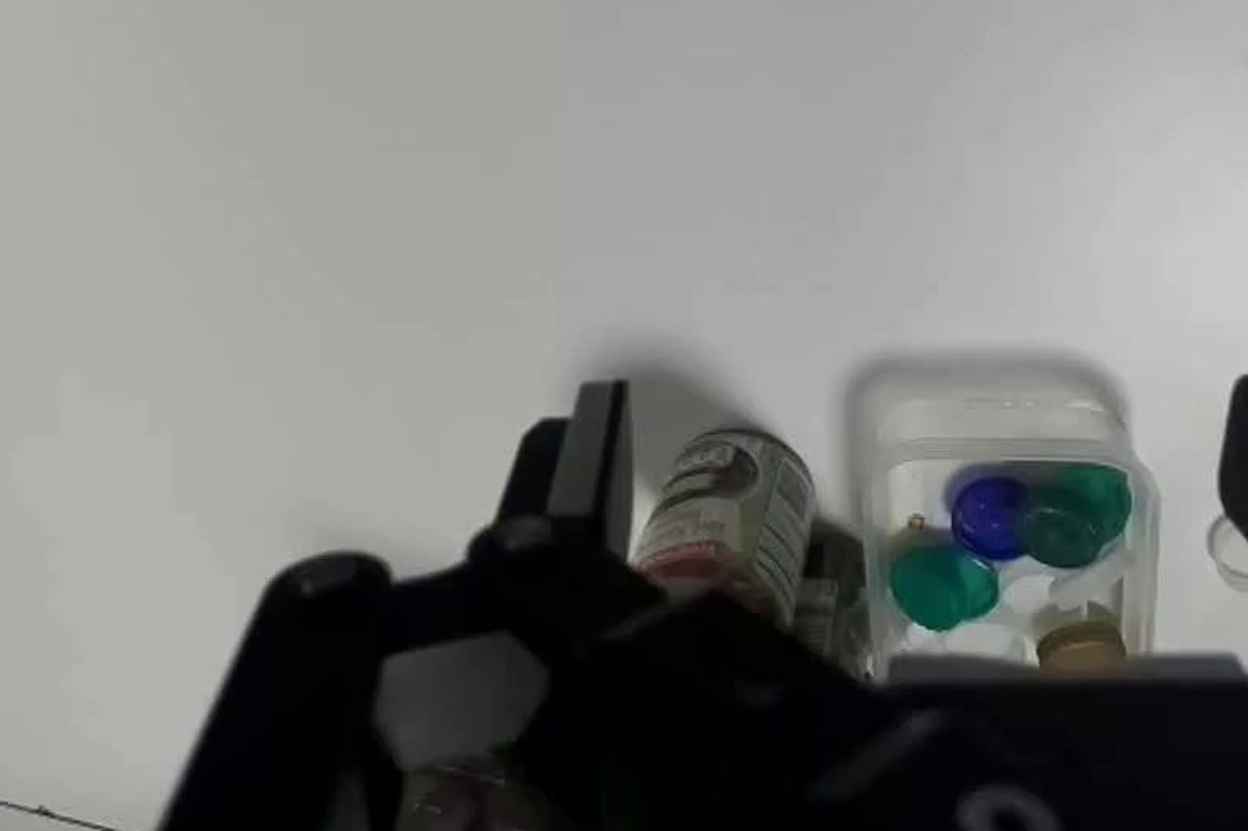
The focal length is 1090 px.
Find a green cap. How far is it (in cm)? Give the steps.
Position in the image: (943, 583)
Endpoints: (896, 601), (990, 566)
Apparent size = √((990 - 896)² + (601 - 566)²) = 100 px
True size ≈ 4.7 cm
Depth = focal length · true size / apparent size = 1090 · 4.7 / 100 = 51.2 cm
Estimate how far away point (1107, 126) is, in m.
0.414
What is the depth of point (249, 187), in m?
0.510
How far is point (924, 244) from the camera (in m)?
0.450
